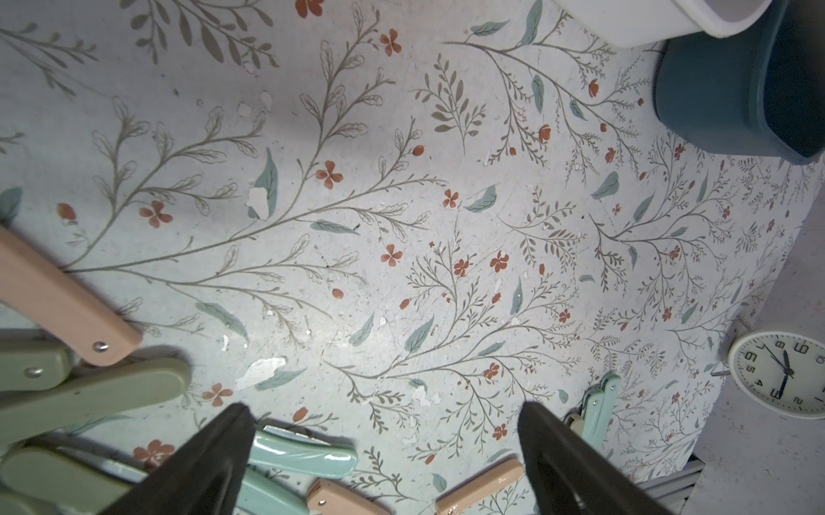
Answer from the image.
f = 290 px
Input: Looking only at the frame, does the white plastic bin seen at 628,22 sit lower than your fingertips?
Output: no
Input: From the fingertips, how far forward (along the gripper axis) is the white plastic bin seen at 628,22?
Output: roughly 153 millimetres
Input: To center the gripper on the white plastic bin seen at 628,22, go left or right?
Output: right
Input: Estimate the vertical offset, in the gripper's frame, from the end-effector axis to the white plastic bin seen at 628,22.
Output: up: 127 millimetres
